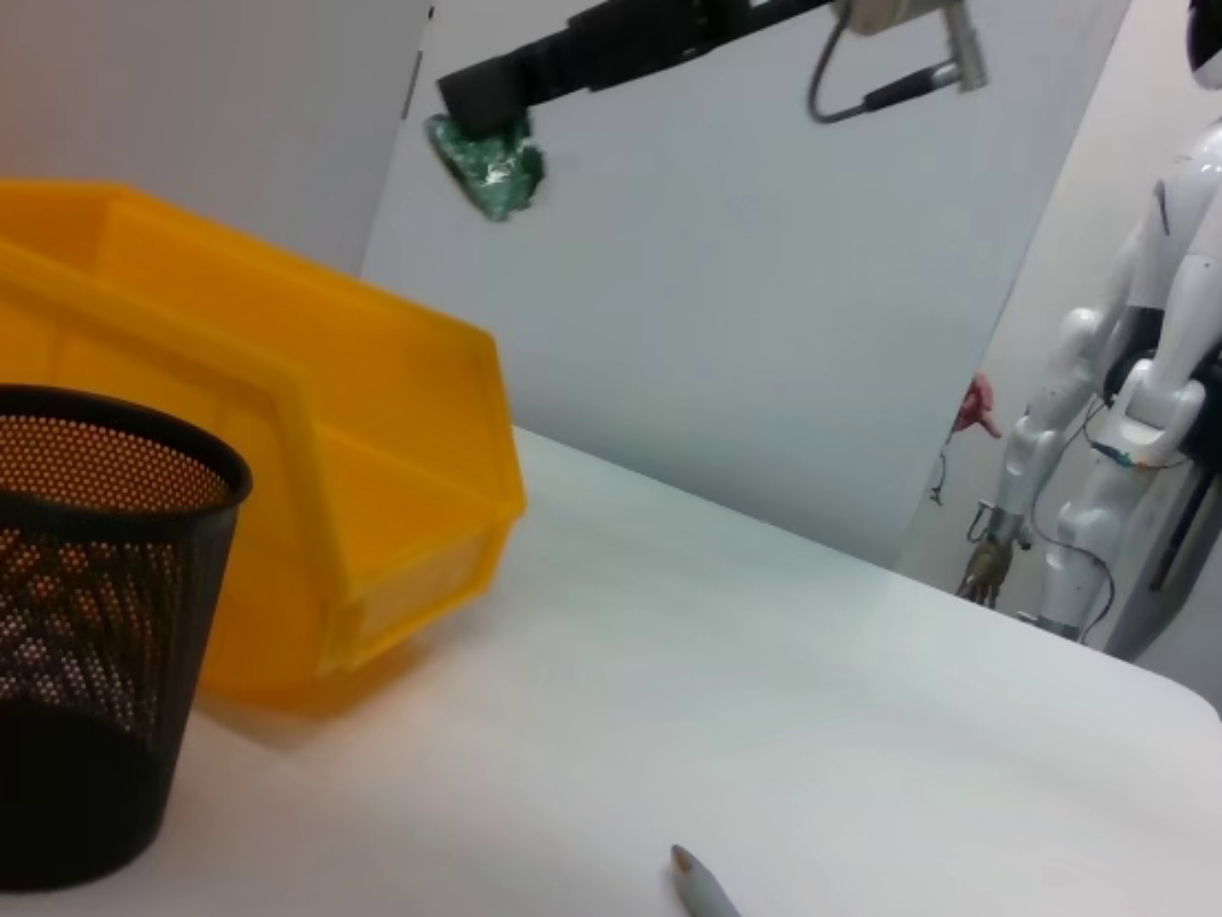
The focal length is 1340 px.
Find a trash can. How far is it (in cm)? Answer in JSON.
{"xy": [75, 511], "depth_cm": 29.9}
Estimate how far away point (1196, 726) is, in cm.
72.4
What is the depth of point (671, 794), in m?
0.478
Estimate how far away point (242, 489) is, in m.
0.337
